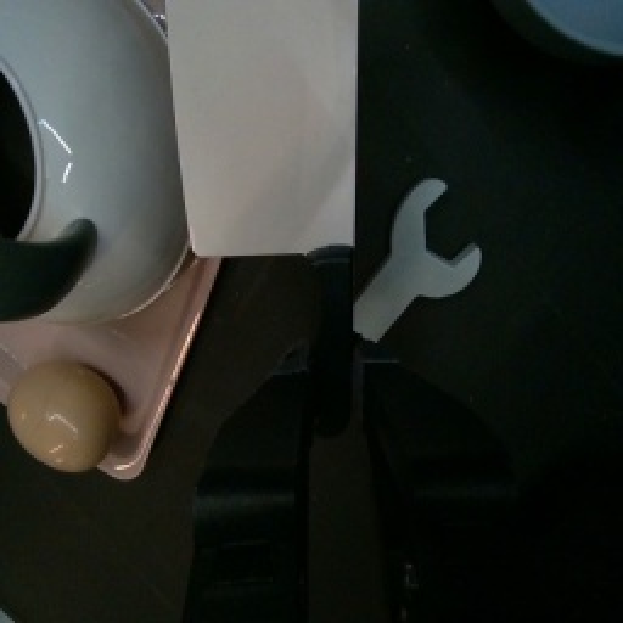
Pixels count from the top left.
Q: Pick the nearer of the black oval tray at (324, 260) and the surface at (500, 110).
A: not in view
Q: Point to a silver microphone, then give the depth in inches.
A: not visible
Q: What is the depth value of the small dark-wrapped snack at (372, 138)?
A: not in frame
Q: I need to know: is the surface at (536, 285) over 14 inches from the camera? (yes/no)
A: no
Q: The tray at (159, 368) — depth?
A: 9.6 inches
